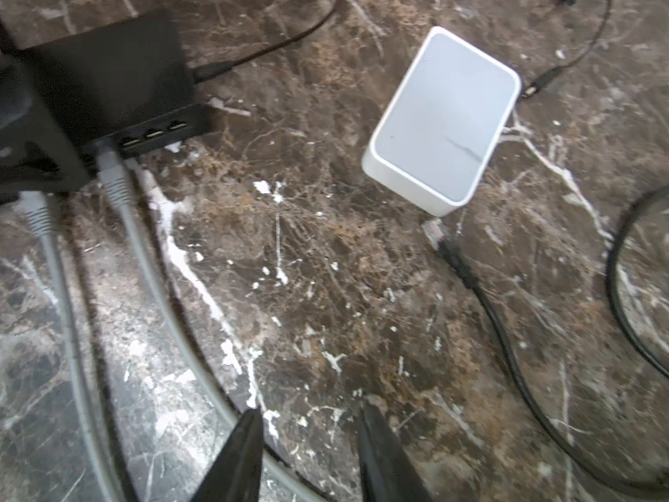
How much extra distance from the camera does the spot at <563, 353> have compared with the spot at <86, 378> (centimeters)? 4.8 cm.
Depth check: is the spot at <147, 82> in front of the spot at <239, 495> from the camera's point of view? Nope.
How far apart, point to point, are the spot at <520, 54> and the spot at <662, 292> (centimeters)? 18.9 cm.
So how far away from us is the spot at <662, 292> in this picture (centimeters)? 22.7 cm.
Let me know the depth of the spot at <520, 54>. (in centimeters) 24.5 cm.
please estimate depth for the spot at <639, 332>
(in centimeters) 21.9 cm.
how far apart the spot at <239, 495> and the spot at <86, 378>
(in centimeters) 15.2 cm.
